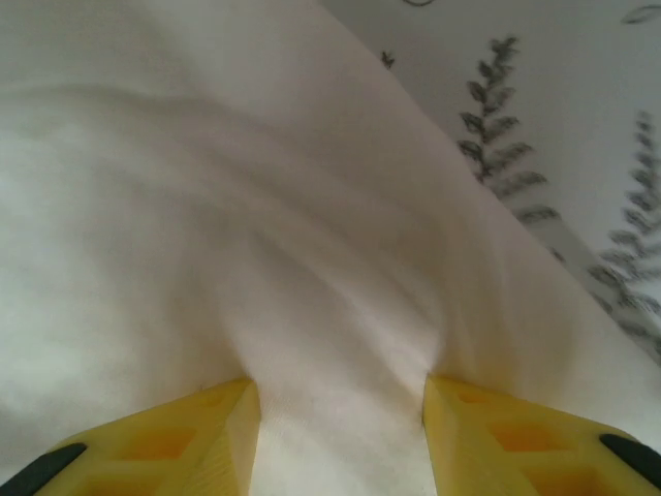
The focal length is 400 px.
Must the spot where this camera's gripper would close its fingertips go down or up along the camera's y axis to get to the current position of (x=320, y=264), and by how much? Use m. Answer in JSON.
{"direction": "up", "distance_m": 0.031}

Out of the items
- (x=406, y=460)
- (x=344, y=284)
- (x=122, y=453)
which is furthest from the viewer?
(x=406, y=460)

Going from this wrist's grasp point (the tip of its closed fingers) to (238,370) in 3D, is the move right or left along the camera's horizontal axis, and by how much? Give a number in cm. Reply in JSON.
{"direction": "left", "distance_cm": 2.4}

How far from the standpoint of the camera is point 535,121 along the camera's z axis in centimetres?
7.0

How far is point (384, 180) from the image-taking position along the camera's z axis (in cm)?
7.5

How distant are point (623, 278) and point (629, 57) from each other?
0.043 metres

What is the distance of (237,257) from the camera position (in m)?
0.081

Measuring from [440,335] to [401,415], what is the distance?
25mm

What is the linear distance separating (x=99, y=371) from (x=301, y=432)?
0.166ft

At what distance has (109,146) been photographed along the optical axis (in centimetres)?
7.2

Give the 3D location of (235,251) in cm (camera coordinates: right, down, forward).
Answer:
(-2.0, 0.1, 8.1)

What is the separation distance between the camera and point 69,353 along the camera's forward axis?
0.302 ft

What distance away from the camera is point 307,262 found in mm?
82

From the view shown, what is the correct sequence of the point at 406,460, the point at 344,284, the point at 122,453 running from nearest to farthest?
1. the point at 122,453
2. the point at 344,284
3. the point at 406,460

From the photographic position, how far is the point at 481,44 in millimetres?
65

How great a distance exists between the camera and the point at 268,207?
0.077m

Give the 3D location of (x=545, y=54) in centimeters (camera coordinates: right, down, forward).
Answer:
(3.5, -3.2, 6.5)

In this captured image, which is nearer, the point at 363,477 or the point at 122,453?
the point at 122,453

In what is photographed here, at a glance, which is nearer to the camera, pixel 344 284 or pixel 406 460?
pixel 344 284

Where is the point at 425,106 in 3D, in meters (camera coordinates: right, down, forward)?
(0.016, -0.024, 0.069)

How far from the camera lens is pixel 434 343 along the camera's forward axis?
89 millimetres

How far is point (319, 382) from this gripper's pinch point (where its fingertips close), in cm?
0.6

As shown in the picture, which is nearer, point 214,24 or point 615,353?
point 214,24

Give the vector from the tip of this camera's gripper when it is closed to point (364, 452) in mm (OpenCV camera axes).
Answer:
(6, 18, 10)

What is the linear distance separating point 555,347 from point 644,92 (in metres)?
0.053

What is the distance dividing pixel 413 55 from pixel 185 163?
0.044m

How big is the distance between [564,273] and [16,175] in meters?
0.109
